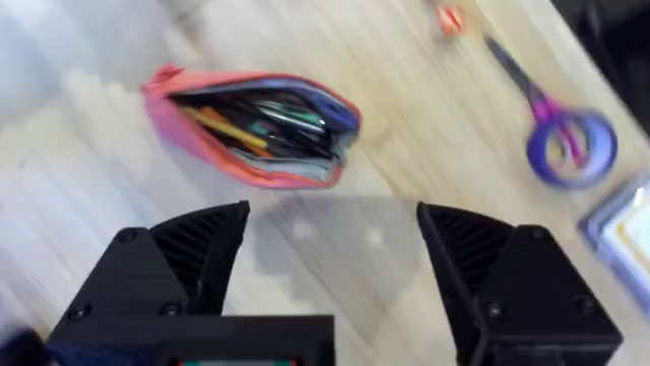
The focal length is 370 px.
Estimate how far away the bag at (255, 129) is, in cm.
38.4
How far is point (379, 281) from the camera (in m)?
0.444
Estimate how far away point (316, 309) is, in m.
0.435
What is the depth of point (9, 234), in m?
0.402
